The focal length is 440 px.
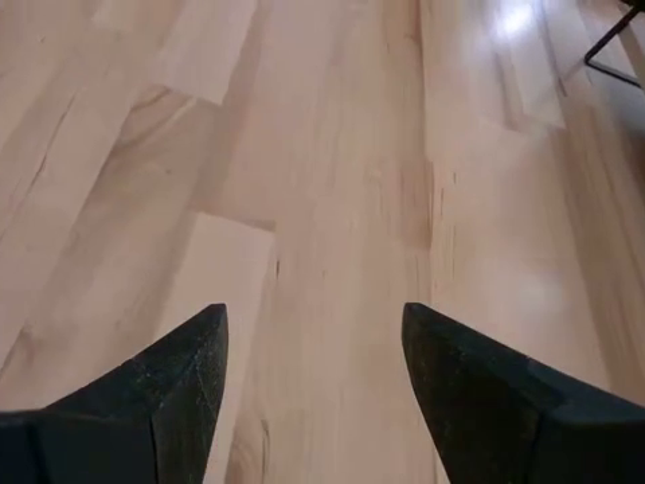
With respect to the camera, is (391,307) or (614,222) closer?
(391,307)

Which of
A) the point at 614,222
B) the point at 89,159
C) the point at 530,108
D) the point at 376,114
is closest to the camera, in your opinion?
the point at 89,159

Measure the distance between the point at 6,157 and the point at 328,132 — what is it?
0.177 m

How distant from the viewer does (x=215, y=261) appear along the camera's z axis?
0.671 feet

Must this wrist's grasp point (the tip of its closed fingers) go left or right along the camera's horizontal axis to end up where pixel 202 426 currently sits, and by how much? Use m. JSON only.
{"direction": "left", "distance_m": 0.022}

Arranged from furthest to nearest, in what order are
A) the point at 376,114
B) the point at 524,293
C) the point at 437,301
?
the point at 376,114
the point at 524,293
the point at 437,301

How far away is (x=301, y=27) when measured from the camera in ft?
1.061

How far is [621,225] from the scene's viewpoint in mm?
340

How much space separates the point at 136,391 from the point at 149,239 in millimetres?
147

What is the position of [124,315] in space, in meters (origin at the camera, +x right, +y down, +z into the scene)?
(-0.083, 0.031, 0.175)

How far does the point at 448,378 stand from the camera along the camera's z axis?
0.085 meters

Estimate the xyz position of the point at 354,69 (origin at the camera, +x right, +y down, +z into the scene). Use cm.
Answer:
(2.2, -12.5, 32.0)

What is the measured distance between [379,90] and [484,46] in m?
0.152

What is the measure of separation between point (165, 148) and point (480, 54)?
0.989ft

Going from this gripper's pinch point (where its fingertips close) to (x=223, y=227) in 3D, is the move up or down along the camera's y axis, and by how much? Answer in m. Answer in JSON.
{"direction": "up", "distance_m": 0.026}

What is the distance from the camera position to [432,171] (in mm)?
294

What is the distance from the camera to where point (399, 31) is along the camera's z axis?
369 mm

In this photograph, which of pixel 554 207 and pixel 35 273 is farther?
pixel 554 207

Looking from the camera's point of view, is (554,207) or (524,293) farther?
(554,207)

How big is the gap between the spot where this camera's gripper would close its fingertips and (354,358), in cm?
10.4

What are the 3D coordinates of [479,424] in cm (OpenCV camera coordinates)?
(2.6, 3.0, 7.5)

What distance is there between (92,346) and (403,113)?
0.249m

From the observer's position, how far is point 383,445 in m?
0.191

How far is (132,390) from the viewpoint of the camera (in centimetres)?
6.2

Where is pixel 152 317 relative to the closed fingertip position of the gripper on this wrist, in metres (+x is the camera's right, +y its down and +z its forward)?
(-0.072, 0.013, 0.070)

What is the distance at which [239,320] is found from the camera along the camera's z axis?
0.638 ft

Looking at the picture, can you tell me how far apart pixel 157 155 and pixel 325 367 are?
0.137m
